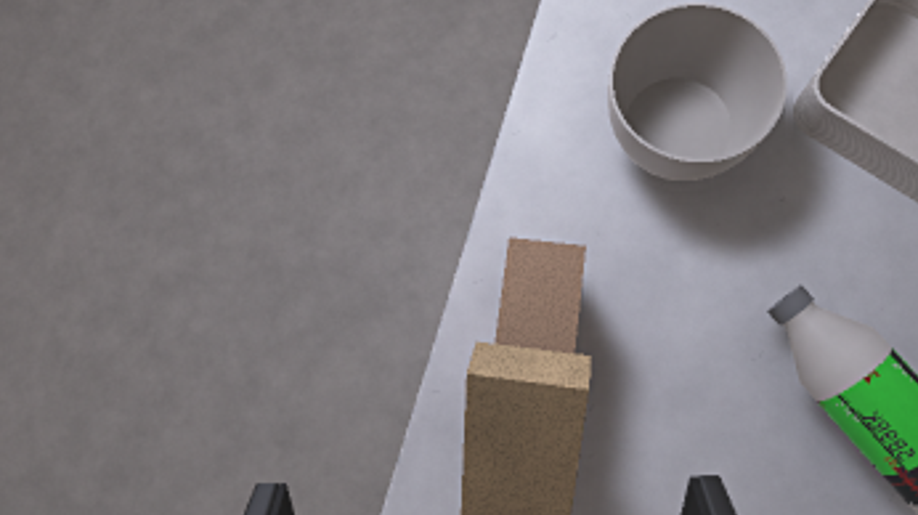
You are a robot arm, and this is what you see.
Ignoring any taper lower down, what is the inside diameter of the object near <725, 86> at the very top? 11.8 cm
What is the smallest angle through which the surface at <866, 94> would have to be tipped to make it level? 0 deg
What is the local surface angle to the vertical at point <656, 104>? 90 deg
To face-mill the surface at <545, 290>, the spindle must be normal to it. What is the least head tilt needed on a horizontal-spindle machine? 90 deg
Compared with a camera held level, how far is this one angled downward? 74 deg
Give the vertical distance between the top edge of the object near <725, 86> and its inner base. 7.6 cm
